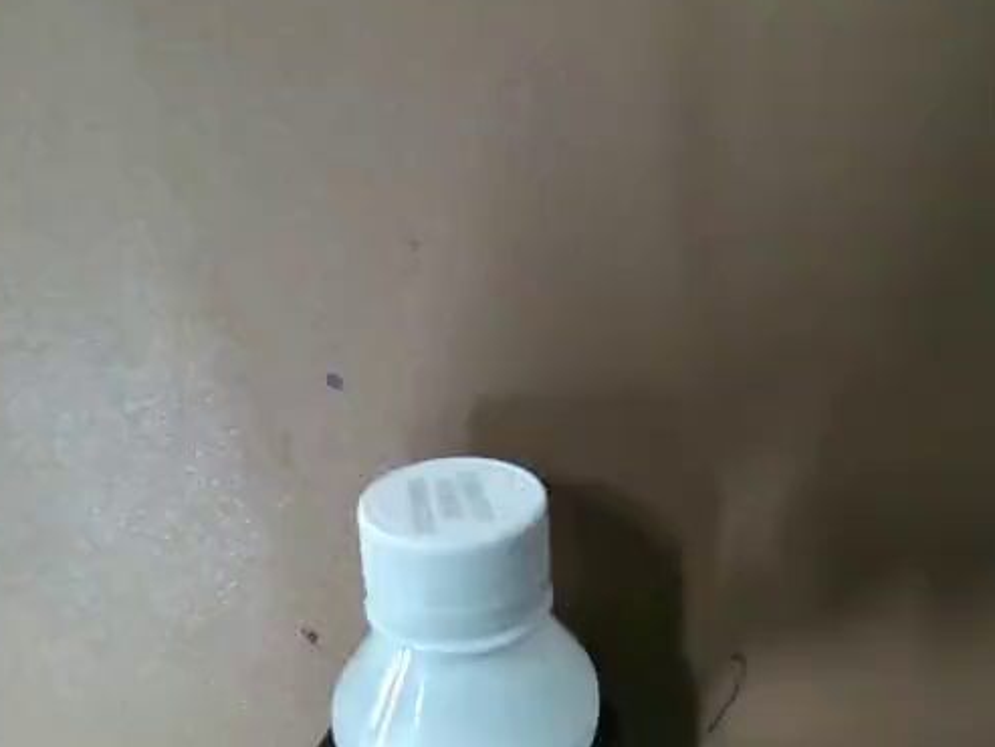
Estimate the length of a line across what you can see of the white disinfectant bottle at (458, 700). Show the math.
True size ≈ 4.2 cm
Endpoints: (334, 700), (598, 700)
Apparent size = 598 - 334 = 264 px
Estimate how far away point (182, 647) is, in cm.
16.4
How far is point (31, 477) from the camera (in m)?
0.150
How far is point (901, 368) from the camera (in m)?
0.123
